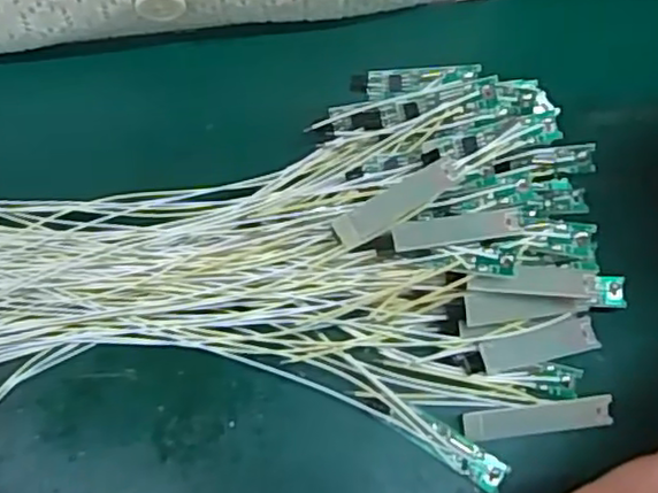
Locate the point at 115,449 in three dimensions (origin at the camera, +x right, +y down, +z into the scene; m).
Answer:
(-0.056, 0.053, 0.191)

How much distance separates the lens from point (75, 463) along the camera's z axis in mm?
190

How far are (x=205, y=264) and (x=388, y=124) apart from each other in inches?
2.51

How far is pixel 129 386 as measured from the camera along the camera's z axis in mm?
196

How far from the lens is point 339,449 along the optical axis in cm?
19.1

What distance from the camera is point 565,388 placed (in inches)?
7.57

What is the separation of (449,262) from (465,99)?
0.150 ft

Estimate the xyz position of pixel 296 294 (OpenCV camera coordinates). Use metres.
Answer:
(-0.009, 0.013, 0.197)

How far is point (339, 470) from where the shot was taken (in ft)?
0.620

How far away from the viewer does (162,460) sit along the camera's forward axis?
0.189 meters

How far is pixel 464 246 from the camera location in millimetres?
186

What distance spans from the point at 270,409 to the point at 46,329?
0.217 feet

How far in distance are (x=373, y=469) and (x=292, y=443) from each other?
0.021 m

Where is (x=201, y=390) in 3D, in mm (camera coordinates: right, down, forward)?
(-34, 38, 196)

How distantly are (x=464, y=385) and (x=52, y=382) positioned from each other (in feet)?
0.359

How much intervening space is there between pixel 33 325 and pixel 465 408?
0.119m

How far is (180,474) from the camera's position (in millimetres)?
188

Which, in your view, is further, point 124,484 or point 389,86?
point 389,86

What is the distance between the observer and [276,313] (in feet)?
0.644
